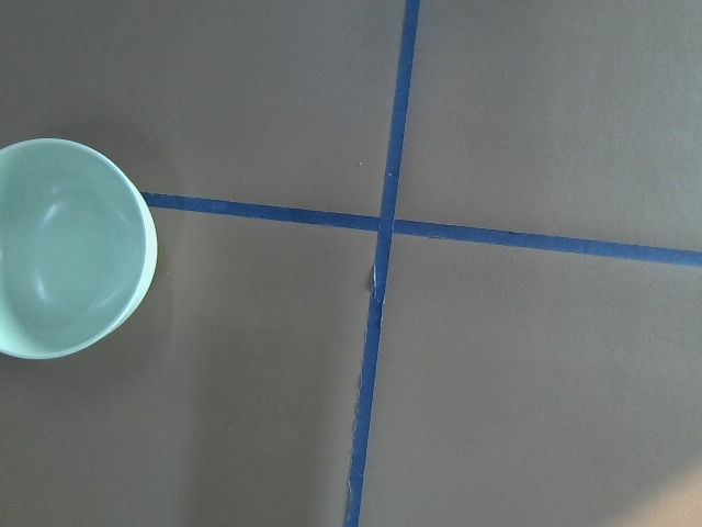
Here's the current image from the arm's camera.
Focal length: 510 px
[request] Tell me the distance between the spot at pixel (500, 193) and the spot at pixel (654, 344). Answer in inches. Number only.
[reply] 5.7
[request] Give me the range from the camera to the spot at pixel (27, 41). Answer in inches. Number only.
[reply] 14.9
[request] Roughly how far is the spot at pixel (27, 41) from the spot at pixel (527, 123) in the actual scene, in inches? Number only.
[reply] 14.7
[request] Let me know the depth of the spot at pixel (500, 193). Answer in inches. Number only.
[reply] 14.0
[request] i need the depth for the spot at pixel (654, 344)
Answer in inches. Number only.
[reply] 13.5
[request] distance from camera to the spot at pixel (527, 123), in inches? Number only.
[reply] 14.1
[request] If I'm looking through this camera, how far away is the spot at pixel (87, 425), in inches? Number only.
[reply] 14.1
